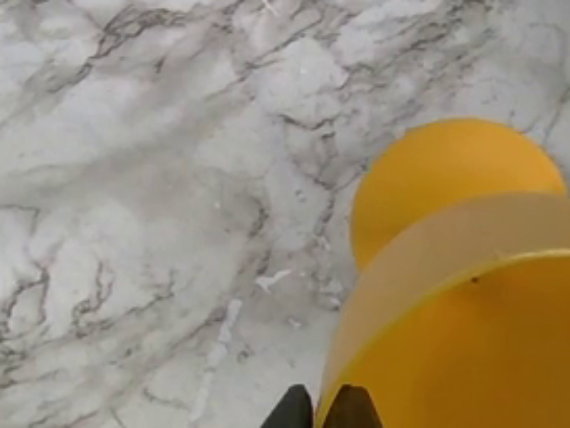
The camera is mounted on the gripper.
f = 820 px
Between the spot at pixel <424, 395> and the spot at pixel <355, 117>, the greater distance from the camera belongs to the spot at pixel <355, 117>.
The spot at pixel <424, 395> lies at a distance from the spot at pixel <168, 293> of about 216 mm.
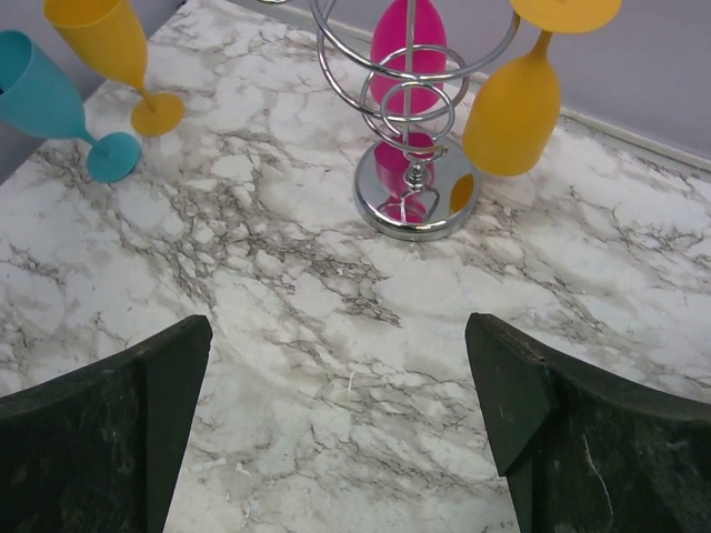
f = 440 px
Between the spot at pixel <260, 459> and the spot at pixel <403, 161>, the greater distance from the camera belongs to the spot at pixel <403, 161>.
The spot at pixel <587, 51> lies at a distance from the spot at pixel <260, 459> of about 564 mm.
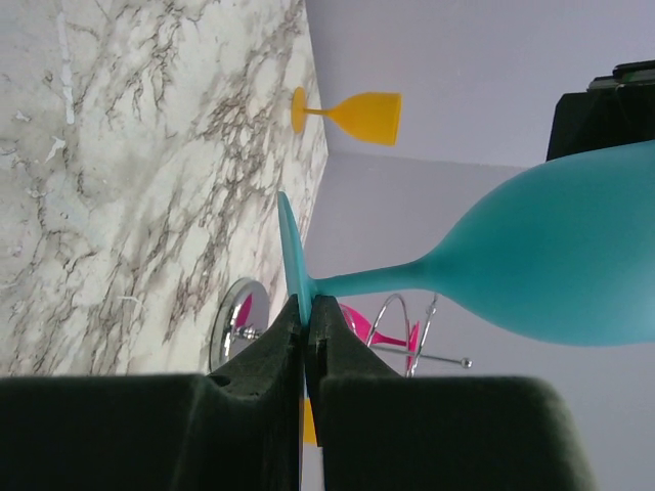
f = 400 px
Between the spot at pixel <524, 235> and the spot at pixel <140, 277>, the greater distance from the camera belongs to the spot at pixel <140, 277>.
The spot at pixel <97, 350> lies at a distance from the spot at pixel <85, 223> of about 99 mm.
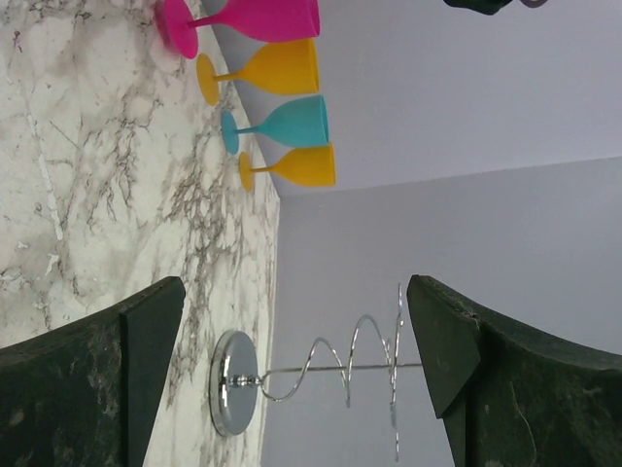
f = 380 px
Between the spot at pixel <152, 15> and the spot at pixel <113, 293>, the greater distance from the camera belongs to the spot at pixel <152, 15>.
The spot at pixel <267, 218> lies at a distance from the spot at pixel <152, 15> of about 473 mm.
